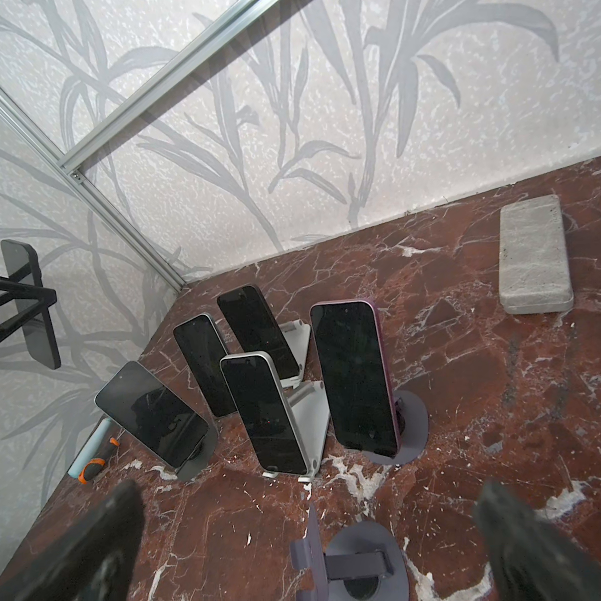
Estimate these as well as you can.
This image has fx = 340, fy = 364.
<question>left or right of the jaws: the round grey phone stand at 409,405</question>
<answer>right</answer>
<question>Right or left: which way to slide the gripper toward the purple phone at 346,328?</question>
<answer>right</answer>
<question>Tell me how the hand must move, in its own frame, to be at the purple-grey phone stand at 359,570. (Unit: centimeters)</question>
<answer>4.4cm to the right, 23.1cm down, 10.0cm forward</answer>
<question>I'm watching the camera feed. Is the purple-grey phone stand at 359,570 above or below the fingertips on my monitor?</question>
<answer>below</answer>
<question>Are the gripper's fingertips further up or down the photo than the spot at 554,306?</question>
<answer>down</answer>
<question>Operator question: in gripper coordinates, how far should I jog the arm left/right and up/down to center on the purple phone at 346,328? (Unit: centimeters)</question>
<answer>3.4cm to the right, 7.3cm down</answer>
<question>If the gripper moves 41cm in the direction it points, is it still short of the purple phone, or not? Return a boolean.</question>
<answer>false</answer>
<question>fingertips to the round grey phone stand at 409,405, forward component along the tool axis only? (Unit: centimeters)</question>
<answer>around 24.0cm</answer>
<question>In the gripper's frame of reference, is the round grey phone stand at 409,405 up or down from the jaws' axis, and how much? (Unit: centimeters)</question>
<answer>18.6cm down</answer>
